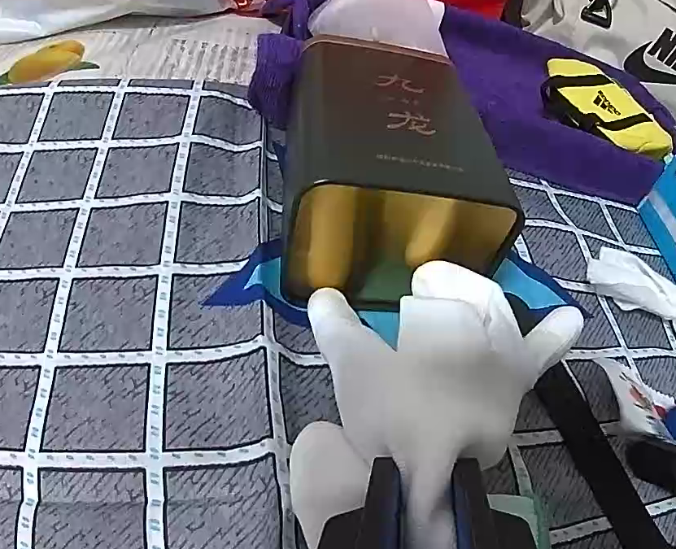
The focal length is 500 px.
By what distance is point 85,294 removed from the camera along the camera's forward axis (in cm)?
17.8

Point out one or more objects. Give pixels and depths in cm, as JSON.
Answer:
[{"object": "yellow pouch", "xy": [602, 107], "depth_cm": 31.9}, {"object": "purple towel", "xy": [512, 83], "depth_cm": 38.4}, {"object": "Nike bag", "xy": [643, 26], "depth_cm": 40.5}, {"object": "white glove", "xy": [439, 351], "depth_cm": 14.0}, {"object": "black strap", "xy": [594, 465], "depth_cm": 16.2}, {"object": "dark tin box", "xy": [390, 164], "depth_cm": 16.1}]

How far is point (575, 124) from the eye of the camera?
30.9 centimetres

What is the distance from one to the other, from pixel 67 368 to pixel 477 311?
5.64 inches

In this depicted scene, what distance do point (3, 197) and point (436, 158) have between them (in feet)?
0.649

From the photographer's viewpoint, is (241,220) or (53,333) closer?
(53,333)

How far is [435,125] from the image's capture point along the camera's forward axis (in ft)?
0.601

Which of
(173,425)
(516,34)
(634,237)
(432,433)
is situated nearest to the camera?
(432,433)

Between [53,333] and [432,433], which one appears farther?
[53,333]

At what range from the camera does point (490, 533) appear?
3.05 inches

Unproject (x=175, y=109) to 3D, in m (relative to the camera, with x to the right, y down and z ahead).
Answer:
(-0.088, -0.089, 0.247)

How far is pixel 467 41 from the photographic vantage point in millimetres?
415

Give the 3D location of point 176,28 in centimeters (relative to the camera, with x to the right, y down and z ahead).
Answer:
(-13.4, -19.7, 35.1)

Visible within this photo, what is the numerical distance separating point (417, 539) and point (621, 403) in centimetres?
12.4

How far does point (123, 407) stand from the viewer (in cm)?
15.0

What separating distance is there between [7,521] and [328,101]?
180mm

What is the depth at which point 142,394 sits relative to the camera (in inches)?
6.10

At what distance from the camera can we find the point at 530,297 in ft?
0.721
